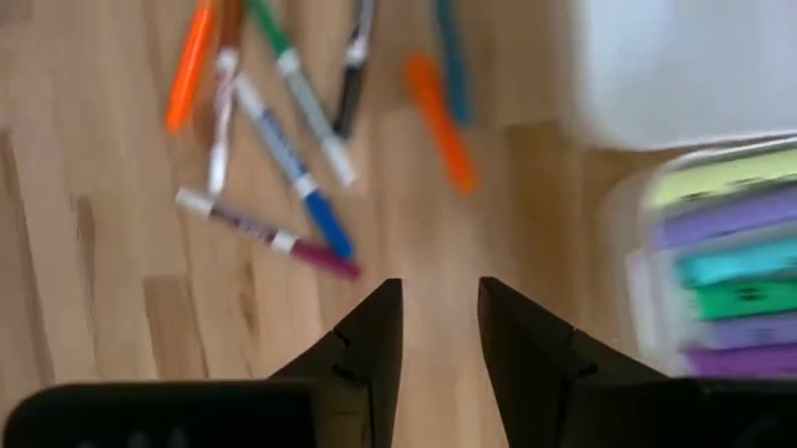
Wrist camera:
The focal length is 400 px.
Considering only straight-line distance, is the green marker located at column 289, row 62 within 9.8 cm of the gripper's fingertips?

No.

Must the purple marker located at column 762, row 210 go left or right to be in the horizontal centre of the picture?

left

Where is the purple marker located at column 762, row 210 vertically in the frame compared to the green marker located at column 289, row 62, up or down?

down

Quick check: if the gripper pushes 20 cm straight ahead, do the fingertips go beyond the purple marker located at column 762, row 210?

Yes.

